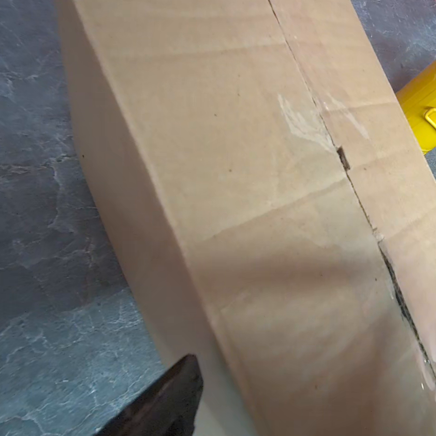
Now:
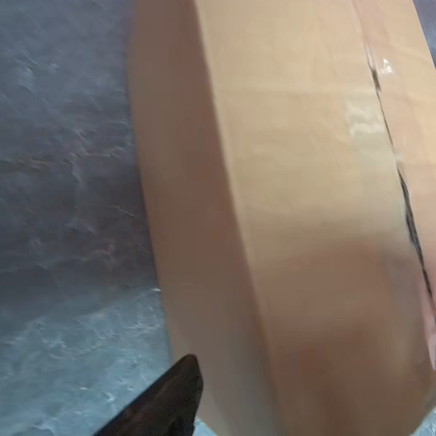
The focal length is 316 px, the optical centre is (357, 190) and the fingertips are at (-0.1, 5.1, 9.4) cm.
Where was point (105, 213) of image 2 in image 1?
[85, 214]
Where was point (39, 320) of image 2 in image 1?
[21, 317]
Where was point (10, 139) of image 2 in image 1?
out of view
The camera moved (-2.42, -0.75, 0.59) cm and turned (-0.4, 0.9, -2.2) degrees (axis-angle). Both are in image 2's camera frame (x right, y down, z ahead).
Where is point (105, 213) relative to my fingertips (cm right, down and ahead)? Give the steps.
Same point in image 1: (85, 214)
Lens distortion: small
Corrected for the turn = (85, 214) rotated by (0.4, -0.9, 2.2) degrees = (76, 201)
Disparity in x = 76 - 105 = -29 px
Pixels from centre = 76 - 357 = -281 px
Depth = (focal length * move right - pixels from centre * move ahead) / disparity = (316 * (-2.42) - (-281) * 0.59) / (-29) = (-764.72 - (-165.79)) / (-29) = -598.93 / (-29) = 20.7 cm
Right of the camera = (x - centre x) * depth / focal length = (105 - 357) * 20.7 / 316 = -16.5 cm
Down from the camera = (y - centre y) * depth / focal length = (213 - 190) * 20.7 / 316 = 1.5 cm
From the fingertips = (right, down, depth) - fingertips = (-16.5, 1.5, 20.7) - (-0.1, 5.1, 9.4) = (-16.4, -3.6, 11.3) cm
Between the fingers? no
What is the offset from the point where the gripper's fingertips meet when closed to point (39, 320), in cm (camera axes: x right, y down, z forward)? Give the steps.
Same point in image 1: (21, 317)
Lens distortion: small
Corrected for the turn = (21, 317) rotated by (0.4, -0.9, 2.2) degrees = (6, 303)
Disparity in x = 6 - 39 = -33 px
Pixels from centre = 6 - 357 = -351 px
Depth = (focal length * move right - pixels from centre * move ahead) / disparity = (316 * (-2.42) - (-351) * 0.59) / (-33) = (-764.72 - (-207.09)) / (-33) = -557.63 / (-33) = 16.9 cm
Right of the camera: about -17.1 cm
Down from the camera: about 6.6 cm
From the fingertips = (right, down, depth) - fingertips = (-17.1, 6.6, 16.9) - (-0.1, 5.1, 9.4) = (-17.0, 1.5, 7.5) cm
Between the fingers? no
